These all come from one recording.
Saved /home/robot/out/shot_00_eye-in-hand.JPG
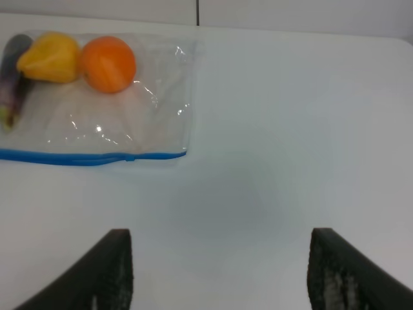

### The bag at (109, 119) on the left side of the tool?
Yes

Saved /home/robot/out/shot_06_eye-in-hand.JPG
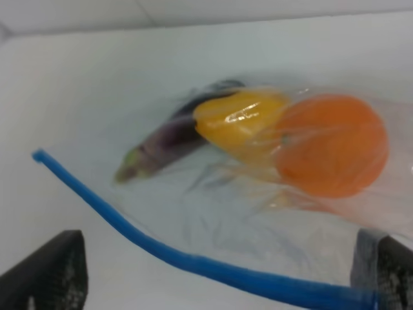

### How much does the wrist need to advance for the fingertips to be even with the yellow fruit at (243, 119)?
The yellow fruit at (243, 119): 220 mm.

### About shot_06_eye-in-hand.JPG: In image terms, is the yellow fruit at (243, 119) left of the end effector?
No

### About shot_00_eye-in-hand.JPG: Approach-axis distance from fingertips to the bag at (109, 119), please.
I'd say 400 mm.

